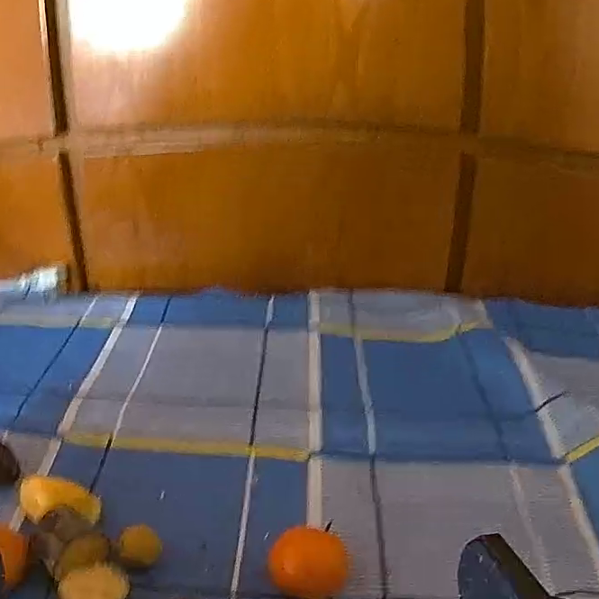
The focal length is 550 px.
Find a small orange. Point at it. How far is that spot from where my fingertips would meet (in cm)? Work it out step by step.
Where the fingertips would meet: at (234, 524), depth ≈ 12.9 cm
Small orange: at (309, 558), depth ≈ 24.7 cm
Forward = object depth - fingertip depth = 24.7 - 12.9 = 11.8 cm
Right of the fingertips ≈ 3.6 cm
Down from the fingertips ≈ 5.1 cm
Total distance = √(forward² + right² + down²) = √(11.8² + 3.6² + 5.1²) = 13.3 cm
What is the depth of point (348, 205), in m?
0.506
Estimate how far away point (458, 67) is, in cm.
41.6
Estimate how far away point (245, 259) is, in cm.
54.7
